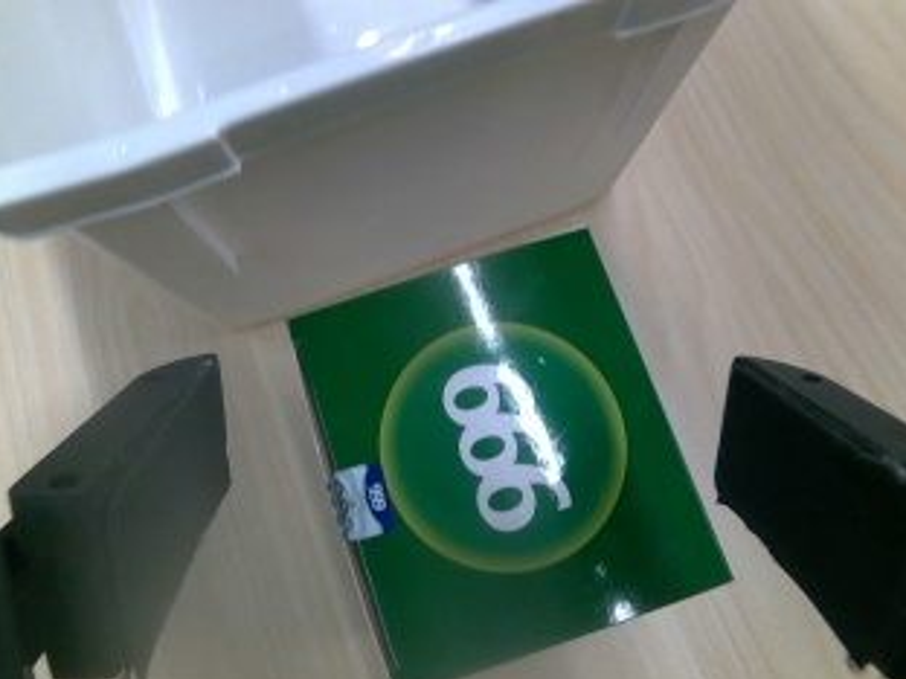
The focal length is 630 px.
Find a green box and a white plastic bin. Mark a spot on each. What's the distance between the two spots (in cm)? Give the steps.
Green box: at (518, 503), depth ≈ 13.7 cm
White plastic bin: at (283, 146), depth ≈ 11.4 cm
Offset across the image ≈ 8.4 cm
Depth offset = 13.7 − 11.4 = 2.3 cm
Straight-line distance = √(offset across the image² + depth offset²) = √(8.4² + 2.3²) = 8.7 cm
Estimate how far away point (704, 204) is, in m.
0.23
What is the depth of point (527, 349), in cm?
14.5
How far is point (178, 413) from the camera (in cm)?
8.1
